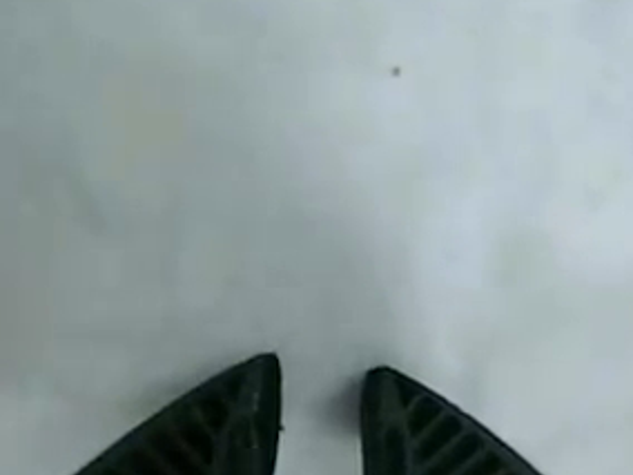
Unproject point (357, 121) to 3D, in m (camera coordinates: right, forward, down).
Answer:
(0.005, 0.120, -0.014)

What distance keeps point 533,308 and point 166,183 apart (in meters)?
0.05

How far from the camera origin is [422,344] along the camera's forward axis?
0.13m

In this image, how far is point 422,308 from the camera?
0.417 ft

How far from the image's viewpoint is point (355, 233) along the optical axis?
124mm

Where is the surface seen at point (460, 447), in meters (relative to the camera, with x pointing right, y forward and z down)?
(0.016, 0.112, 0.023)

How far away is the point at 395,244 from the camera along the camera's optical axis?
0.408 ft

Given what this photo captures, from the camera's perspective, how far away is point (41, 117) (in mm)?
121

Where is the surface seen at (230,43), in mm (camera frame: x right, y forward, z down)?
(-10, 117, -22)

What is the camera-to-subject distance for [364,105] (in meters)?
0.12

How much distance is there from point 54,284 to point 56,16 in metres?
0.03

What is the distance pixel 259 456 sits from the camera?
0.12 metres

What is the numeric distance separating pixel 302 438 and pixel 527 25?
0.06 metres

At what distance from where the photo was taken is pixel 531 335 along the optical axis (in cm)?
12.8

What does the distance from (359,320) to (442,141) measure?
2.5 cm

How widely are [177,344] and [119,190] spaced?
2.1cm

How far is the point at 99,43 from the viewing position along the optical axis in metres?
0.12

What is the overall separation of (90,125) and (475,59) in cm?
4.6
